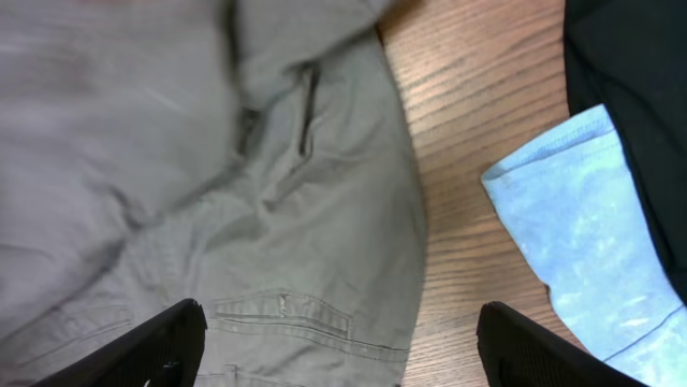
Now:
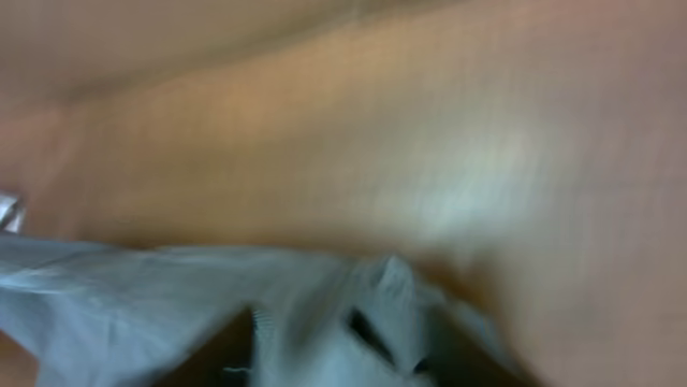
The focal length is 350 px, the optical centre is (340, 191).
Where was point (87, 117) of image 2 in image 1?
out of view
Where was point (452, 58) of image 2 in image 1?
out of view
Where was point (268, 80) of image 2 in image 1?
out of view
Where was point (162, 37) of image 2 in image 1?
out of view
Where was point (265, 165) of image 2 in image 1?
[122, 30]
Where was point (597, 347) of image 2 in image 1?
[469, 94]
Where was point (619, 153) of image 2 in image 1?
out of view
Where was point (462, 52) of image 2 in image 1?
out of view
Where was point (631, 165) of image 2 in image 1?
out of view
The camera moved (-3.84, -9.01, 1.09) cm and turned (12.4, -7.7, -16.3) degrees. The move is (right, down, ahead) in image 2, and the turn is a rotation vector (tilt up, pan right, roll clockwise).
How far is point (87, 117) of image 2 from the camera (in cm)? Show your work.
Same point in image 1: out of view, so can't triangulate
Estimated depth ≈ 46.2 cm
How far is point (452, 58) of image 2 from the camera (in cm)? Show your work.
Same point in image 1: out of view, so can't triangulate
Estimated depth ≈ 30.1 cm
